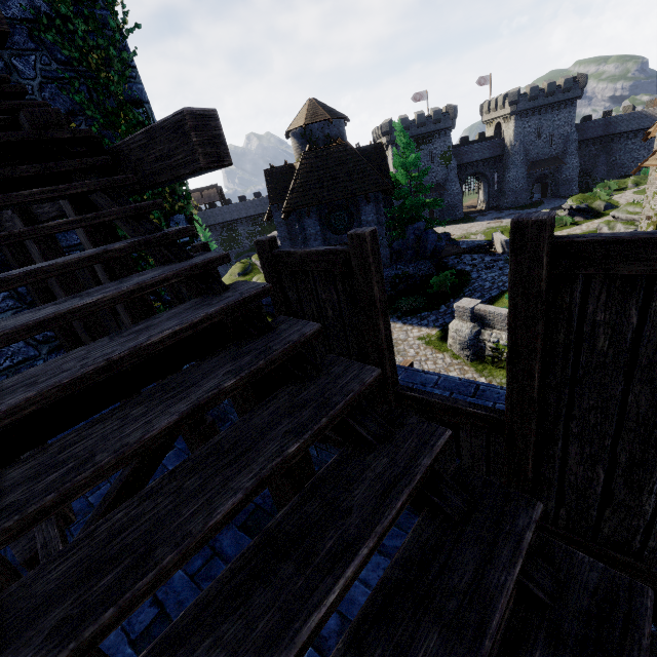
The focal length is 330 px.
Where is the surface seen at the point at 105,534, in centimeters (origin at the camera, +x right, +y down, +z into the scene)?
(-69, 64, 101)

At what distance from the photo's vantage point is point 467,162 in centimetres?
5734

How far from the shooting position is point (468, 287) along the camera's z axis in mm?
20703

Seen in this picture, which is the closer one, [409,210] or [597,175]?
[409,210]

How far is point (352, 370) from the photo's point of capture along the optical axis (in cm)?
154

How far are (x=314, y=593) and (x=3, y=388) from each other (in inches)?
53.2

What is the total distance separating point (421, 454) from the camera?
4.25ft

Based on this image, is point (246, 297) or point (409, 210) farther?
point (409, 210)

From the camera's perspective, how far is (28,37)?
19.4 ft

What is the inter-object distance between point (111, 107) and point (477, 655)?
9.38 metres

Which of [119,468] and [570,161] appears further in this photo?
[570,161]

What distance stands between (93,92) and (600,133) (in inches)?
2925

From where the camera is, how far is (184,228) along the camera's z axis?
2.07m

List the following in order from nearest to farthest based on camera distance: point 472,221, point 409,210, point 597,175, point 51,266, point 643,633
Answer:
point 643,633
point 51,266
point 409,210
point 472,221
point 597,175

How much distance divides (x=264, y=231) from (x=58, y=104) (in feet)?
188

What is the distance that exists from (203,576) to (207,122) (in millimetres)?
3861

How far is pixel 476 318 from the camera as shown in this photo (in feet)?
55.8

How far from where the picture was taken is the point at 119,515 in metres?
1.07

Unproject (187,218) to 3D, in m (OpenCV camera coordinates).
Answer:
(-3.61, -2.82, 8.39)

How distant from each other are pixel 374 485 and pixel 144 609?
3161mm

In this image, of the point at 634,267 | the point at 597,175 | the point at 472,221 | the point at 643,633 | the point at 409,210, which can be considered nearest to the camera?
the point at 643,633

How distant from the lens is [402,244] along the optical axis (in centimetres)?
2388

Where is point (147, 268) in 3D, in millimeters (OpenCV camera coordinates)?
(-4266, -1414, 7734)
